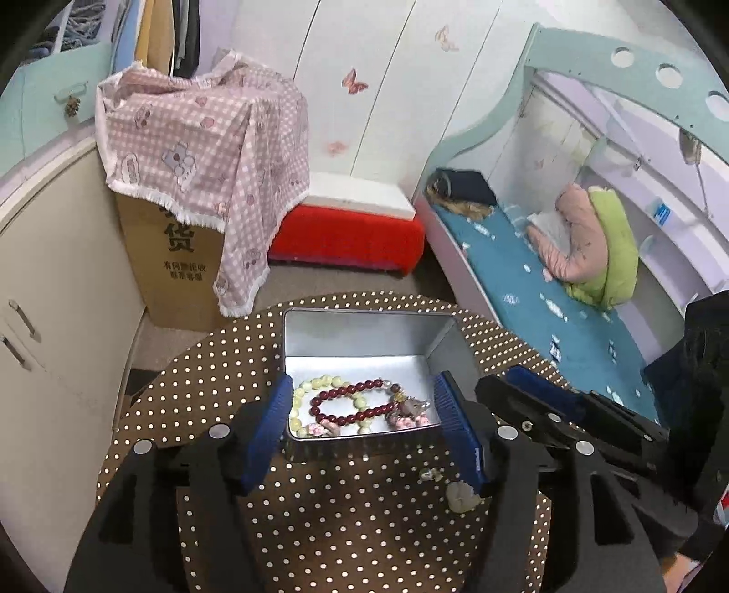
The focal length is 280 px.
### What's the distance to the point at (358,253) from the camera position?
It's 132.8 centimetres away.

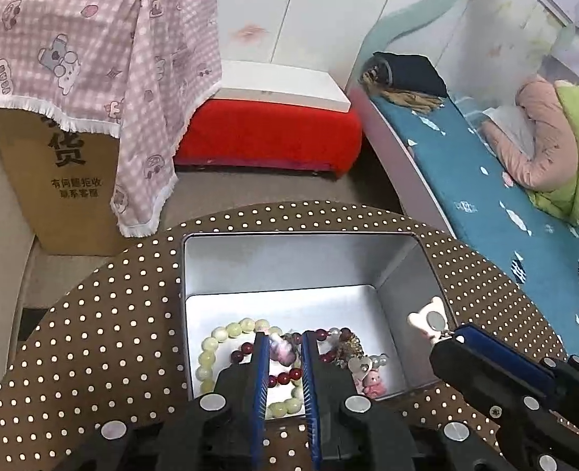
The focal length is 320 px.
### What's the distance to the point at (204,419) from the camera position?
It's 6.9 centimetres away.

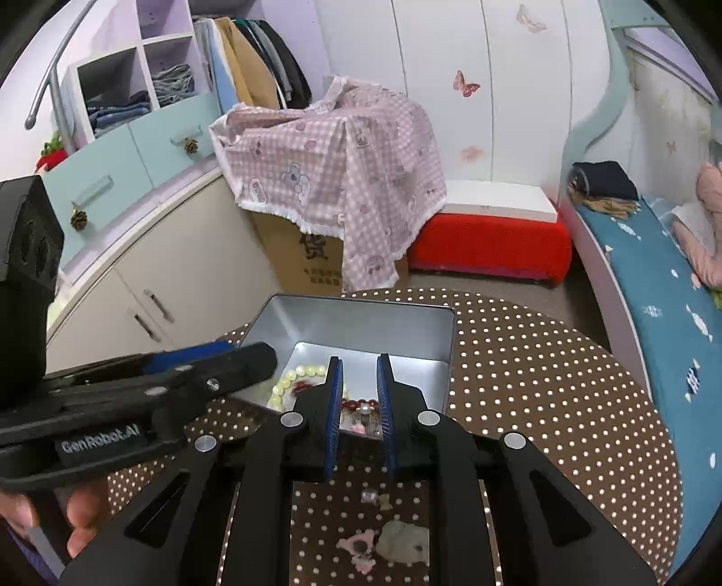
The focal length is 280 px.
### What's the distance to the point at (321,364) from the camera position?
It's 23.9 centimetres away.

